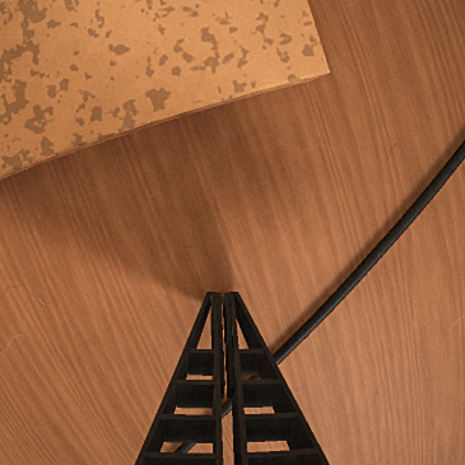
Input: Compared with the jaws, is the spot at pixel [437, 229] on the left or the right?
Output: right
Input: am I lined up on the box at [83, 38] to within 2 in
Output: no
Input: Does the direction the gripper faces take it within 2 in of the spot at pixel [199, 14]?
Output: no
